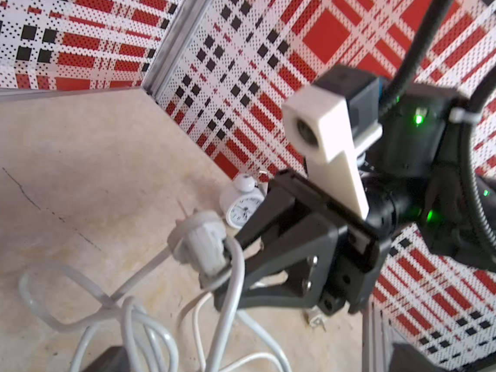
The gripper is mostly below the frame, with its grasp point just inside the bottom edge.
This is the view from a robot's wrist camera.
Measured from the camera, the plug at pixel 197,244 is 15.5 cm away.
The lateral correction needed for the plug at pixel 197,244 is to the left.
